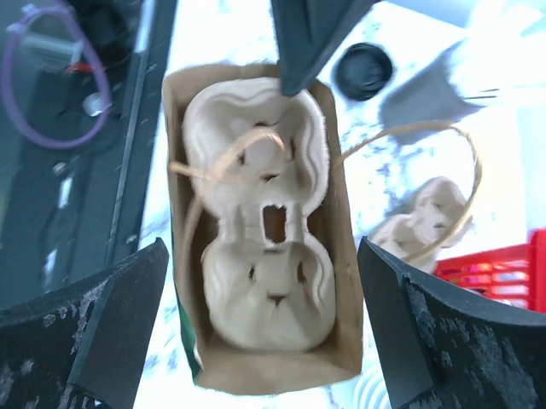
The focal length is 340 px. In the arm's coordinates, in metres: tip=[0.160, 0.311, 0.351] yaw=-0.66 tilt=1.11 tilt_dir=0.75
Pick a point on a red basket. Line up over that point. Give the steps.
Red basket: at (508, 274)
Spot straight below the gripper: (222, 262)
Gap right in the picture ≈ 0.341 m
Gap up in the picture ≈ -0.010 m
Picture right, in the arm's axes = (cos(yaw), sin(yaw)) = (cos(-0.66), sin(-0.66)) = (0.790, -0.613)
Picture up, in the arm's axes = (-sin(yaw), cos(yaw)) = (0.613, 0.790)
Move = gap right × picture right + gap up × picture up = 0.341 × (0.790, -0.613) + (-0.010) × (0.613, 0.790) = (0.263, -0.217) m
Target = tip + move = (0.160, 0.311) + (0.263, -0.217) = (0.423, 0.094) m
Distance to move = √(0.263² + (-0.217)²) = 0.341 m
Lined up to begin with (within 0.02 m)? 0.341 ≥ 0.02, so no
